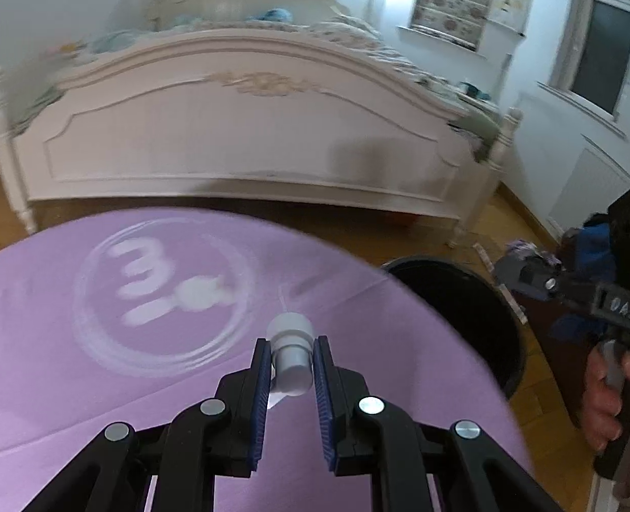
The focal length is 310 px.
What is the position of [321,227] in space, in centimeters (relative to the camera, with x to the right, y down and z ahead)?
(2.6, -11.4, 127.1)

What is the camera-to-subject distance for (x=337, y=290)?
10.03 inches

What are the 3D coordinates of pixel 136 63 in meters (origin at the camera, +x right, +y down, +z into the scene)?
(-0.480, -0.543, 0.644)

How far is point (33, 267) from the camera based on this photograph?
7.63 inches

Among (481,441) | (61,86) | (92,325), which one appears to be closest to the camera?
(481,441)

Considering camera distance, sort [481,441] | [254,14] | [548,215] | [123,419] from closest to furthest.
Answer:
[481,441]
[123,419]
[548,215]
[254,14]

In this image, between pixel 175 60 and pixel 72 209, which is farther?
pixel 72 209

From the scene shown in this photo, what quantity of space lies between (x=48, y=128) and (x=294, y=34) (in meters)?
0.821

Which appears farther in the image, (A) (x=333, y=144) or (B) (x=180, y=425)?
(A) (x=333, y=144)

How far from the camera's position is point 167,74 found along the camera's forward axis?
70.4 cm

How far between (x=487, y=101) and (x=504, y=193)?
2.421ft

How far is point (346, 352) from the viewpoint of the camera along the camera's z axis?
21.4cm

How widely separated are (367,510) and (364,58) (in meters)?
0.945

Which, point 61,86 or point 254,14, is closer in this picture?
point 61,86

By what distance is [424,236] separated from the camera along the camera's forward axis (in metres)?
1.399

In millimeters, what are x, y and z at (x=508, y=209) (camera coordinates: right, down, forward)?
(1403, -344, 1948)

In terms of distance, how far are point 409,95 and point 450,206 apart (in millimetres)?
551

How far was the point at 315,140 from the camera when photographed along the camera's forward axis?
957mm

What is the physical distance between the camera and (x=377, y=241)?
4.220ft

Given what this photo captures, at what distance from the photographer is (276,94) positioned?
826 mm

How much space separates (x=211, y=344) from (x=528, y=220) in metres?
2.288

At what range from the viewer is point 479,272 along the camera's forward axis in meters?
1.309

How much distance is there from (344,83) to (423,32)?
85.21 inches
